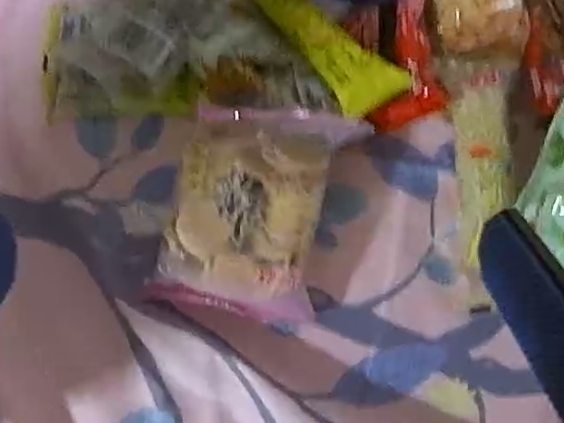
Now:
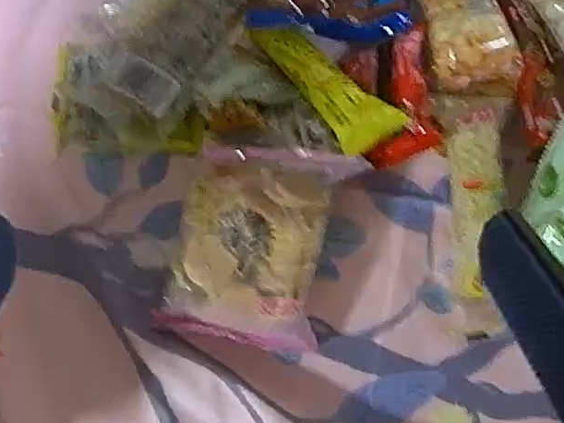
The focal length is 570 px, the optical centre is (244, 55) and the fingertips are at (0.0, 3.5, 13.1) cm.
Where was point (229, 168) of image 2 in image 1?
[225, 131]
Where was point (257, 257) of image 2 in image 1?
[253, 223]
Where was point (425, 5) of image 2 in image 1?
out of view
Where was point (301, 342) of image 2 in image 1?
[299, 313]
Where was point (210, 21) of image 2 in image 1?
out of view
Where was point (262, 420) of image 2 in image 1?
[258, 395]
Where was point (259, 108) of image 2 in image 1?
[257, 68]
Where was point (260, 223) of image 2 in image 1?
[257, 188]
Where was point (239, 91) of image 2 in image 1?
[235, 50]
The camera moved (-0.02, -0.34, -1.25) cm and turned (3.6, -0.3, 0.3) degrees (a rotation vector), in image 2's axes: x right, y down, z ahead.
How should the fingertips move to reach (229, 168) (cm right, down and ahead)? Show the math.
Same point in image 1: (225, 131)
Lens distortion: small
Without the rotation = (225, 131) rotated by (-3.6, 0.3, -0.3) degrees = (228, 168)
Parallax in x = 228 - 229 = -1 px, too small to triangulate
Depth ≈ 28.3 cm
Right of the camera = (x - centre x) * depth / focal length = (229 - 244) * 28.3 / 570 = -0.7 cm
Down from the camera = (y - centre y) * depth / focal length = (168 - 55) * 28.3 / 570 = 5.6 cm
From the fingertips = (right, down, depth) - fingertips = (-0.7, 5.6, 28.3) - (0.0, 3.5, 13.1) = (-0.7, 2.1, 15.2) cm
Would closing now pinch that exact spot? no
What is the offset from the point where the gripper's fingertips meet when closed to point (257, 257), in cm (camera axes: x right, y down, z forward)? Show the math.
Same point in image 1: (253, 223)
Lens distortion: small
Without the rotation = (253, 223) rotated by (-3.6, 0.3, -0.3) degrees = (257, 263)
Parallax in y = 263 - 257 = 6 px, too small to triangulate
Depth ≈ 26.1 cm
Right of the camera ≈ 0.6 cm
Down from the camera ≈ 9.7 cm
From the fingertips = (right, down, depth) - fingertips = (0.6, 9.7, 26.1) - (0.0, 3.5, 13.1) = (0.6, 6.2, 13.0) cm
Would closing now pinch that exact spot? no
